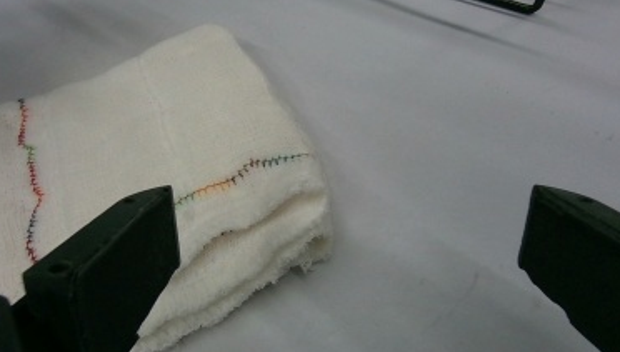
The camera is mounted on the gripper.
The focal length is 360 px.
Judging from the image, how far is the spot at (214, 15) from the spot at (209, 206), in millimetres? A rough figure will do. Number only. 147
I need to know which is nearer the camera, the spot at (495, 2) or the spot at (480, 122). spot at (480, 122)
distance camera the spot at (20, 9)
[millimetres] A rough figure will do. Number only. 270
